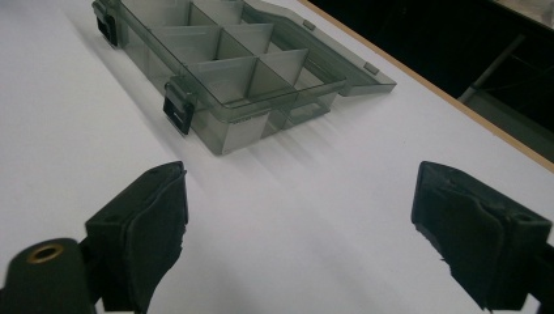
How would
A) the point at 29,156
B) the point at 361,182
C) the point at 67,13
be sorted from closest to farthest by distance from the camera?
the point at 29,156, the point at 361,182, the point at 67,13

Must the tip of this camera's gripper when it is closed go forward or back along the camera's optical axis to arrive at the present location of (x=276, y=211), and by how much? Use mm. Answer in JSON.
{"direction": "forward", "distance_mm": 65}

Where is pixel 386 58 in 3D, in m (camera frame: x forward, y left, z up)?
(0.471, -0.182, 0.164)

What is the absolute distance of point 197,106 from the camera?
0.179 metres

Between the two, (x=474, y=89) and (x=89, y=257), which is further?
(x=474, y=89)

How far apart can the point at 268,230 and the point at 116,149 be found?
0.103 meters

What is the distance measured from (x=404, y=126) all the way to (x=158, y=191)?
0.291 meters

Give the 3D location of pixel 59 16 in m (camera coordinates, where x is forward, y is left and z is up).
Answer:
(0.248, 0.191, 0.124)

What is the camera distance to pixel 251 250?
154 mm

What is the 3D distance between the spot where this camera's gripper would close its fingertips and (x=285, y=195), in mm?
78

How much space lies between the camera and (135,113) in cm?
19.6

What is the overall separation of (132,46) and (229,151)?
11.9 centimetres

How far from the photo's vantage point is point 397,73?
0.413m

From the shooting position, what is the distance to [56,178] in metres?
0.147

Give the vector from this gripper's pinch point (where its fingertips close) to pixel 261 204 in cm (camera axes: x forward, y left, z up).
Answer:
(6.4, 1.8, -2.3)

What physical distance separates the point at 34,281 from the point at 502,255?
3.71 inches

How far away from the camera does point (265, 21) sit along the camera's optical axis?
28.5 centimetres

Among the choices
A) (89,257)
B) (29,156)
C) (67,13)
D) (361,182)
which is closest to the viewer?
(89,257)

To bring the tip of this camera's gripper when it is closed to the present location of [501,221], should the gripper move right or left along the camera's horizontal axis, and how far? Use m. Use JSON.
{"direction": "right", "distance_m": 0.041}

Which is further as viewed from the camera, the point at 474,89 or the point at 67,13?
the point at 474,89

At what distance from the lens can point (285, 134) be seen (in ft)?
0.764

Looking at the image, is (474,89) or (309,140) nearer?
(309,140)

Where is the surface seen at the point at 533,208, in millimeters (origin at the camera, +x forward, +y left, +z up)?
(274, -250, -50)

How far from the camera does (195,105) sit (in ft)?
0.588

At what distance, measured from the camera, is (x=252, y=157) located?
20.3cm

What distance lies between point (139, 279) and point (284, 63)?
0.217m

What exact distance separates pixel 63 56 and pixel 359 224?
25.0 cm
